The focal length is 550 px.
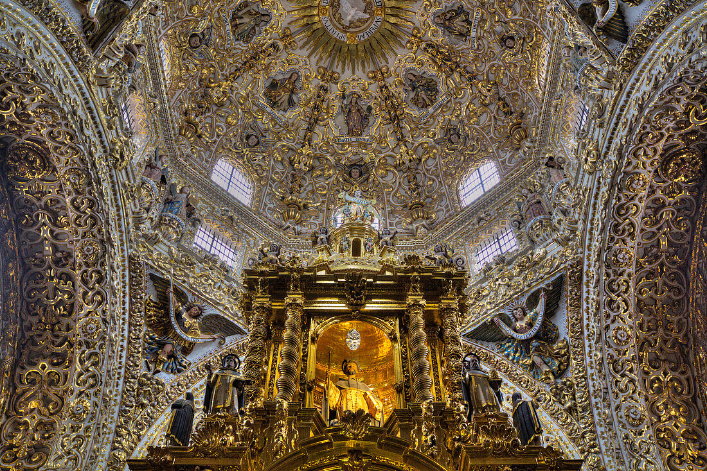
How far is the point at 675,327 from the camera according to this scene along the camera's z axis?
14.0 meters

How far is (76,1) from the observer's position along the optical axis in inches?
535

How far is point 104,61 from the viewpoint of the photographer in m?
14.3

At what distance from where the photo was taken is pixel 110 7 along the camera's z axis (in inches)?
578

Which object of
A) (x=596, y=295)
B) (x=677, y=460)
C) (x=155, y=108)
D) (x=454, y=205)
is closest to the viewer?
(x=677, y=460)

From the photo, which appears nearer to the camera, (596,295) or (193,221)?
(596,295)

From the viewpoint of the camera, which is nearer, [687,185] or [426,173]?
[687,185]

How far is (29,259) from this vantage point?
545 inches

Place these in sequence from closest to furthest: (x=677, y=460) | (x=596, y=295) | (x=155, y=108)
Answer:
(x=677, y=460), (x=596, y=295), (x=155, y=108)

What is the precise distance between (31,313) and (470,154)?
17127 millimetres

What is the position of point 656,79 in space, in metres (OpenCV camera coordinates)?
(7.01, -3.62, 12.83)

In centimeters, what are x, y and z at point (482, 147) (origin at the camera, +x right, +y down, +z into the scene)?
(537, -366, 2312)

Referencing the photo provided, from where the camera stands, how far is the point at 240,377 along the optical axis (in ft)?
36.7

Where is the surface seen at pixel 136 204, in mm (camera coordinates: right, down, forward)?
(-6195, -890, 15836)

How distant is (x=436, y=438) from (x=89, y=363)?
30.6ft

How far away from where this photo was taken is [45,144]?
13.5 metres

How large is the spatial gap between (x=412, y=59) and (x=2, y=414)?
793 inches

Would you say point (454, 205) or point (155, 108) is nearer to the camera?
point (155, 108)

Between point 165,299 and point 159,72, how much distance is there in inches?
318

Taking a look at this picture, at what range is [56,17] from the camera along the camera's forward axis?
42.5 feet

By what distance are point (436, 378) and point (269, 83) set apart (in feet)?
56.6

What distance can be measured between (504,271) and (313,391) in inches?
360

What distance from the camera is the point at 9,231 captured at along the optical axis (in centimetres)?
1362
